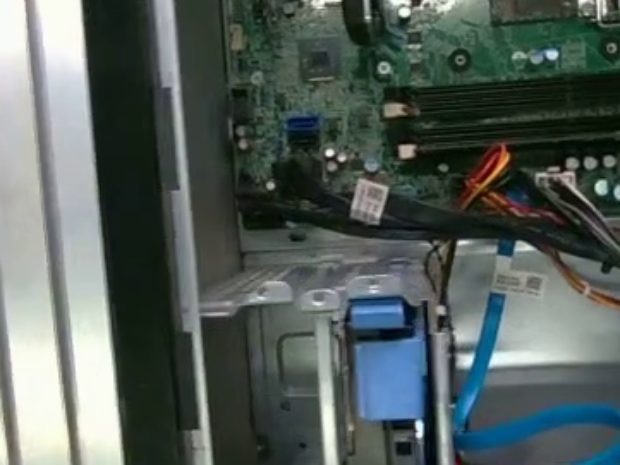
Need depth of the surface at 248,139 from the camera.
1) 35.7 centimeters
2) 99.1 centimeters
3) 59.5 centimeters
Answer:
1
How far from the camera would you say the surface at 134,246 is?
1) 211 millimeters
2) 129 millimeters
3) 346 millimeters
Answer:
1
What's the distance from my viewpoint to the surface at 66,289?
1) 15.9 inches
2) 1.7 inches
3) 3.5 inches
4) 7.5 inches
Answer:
1
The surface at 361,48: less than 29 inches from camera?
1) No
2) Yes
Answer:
2
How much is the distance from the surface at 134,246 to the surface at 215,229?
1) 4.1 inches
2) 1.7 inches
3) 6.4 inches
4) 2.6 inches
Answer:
1
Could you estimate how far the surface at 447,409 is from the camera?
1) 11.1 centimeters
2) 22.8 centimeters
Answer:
2
